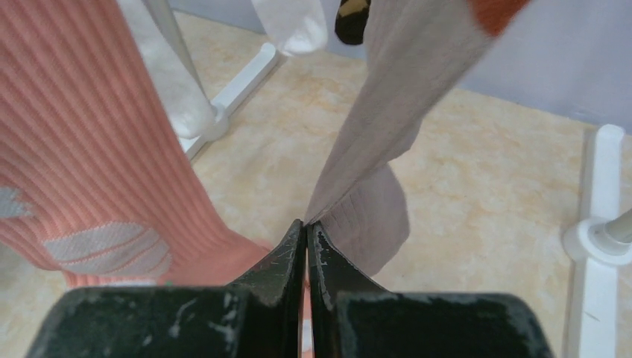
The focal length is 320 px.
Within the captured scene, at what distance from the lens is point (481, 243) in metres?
0.372

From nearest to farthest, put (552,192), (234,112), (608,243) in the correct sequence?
1. (608,243)
2. (552,192)
3. (234,112)

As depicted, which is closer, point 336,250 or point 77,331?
point 77,331

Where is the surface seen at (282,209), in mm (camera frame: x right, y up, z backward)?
(-43, -36, -404)

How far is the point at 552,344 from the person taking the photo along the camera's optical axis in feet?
1.024

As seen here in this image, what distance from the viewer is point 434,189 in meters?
0.413

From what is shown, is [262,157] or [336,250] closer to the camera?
[336,250]

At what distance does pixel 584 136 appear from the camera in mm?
452

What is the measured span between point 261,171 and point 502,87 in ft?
1.278

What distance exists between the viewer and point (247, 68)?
0.530 m

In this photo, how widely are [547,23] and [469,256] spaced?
1.045 ft

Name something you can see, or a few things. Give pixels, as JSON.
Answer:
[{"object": "grey sock", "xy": [373, 142]}]

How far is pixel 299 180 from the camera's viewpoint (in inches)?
16.83

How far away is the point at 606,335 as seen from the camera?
298 millimetres

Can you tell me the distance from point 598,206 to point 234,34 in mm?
626

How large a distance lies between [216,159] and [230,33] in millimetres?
305

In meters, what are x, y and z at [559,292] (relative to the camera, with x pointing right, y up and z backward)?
(0.259, -0.119, -0.339)

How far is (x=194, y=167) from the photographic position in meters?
0.445
